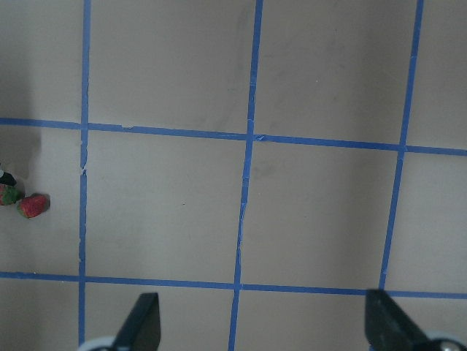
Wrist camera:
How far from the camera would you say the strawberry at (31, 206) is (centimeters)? about 48.3 cm
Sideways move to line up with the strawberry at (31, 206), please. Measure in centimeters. 30.5 cm left
